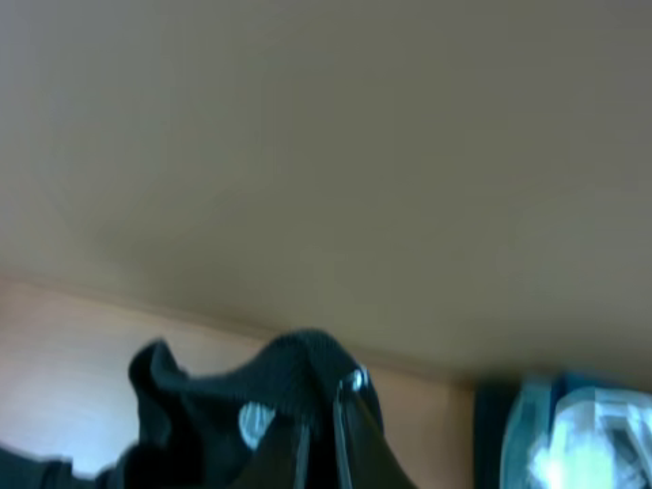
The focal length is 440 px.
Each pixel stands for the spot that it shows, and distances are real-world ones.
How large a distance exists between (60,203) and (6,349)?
276 mm

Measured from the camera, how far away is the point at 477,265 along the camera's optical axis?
1.320ft

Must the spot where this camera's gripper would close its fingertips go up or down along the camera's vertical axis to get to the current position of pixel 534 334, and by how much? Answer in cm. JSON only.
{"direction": "down", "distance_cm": 5.8}

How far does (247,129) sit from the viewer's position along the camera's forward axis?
1.223ft

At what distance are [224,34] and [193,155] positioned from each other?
0.427ft

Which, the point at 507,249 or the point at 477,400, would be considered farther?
the point at 477,400

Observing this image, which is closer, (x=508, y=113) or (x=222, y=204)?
(x=508, y=113)

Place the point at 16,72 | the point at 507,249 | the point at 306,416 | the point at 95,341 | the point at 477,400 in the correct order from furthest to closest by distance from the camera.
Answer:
the point at 95,341, the point at 477,400, the point at 16,72, the point at 507,249, the point at 306,416

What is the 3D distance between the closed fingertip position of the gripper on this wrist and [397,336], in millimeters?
441

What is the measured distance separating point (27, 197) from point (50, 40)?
0.264 meters

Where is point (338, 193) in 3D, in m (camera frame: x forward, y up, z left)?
(0.392, 0.045, -0.012)

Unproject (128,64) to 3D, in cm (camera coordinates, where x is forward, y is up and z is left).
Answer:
(36.3, 14.9, 16.3)

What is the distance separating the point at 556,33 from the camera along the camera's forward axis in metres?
0.251

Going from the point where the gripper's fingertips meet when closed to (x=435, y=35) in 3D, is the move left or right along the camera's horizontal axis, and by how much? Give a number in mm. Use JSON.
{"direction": "right", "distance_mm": 68}

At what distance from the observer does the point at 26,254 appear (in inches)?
26.69

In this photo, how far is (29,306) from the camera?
2.337 ft

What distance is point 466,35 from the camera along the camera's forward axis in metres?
0.267

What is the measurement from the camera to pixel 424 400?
550 mm

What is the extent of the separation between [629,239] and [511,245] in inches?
3.35

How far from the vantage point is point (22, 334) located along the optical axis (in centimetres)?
67.1

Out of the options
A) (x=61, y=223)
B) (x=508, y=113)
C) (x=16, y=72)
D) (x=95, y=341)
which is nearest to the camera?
(x=508, y=113)

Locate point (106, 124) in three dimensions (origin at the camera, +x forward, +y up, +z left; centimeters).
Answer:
(42.3, 11.6, 21.1)

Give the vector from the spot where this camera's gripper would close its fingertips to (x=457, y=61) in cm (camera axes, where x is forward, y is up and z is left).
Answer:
(18.5, 15.2, -8.3)

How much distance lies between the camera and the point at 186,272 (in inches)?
22.32

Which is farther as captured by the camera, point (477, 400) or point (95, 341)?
point (95, 341)

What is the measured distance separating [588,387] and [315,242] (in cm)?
30.2

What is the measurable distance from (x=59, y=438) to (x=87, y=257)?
0.770ft
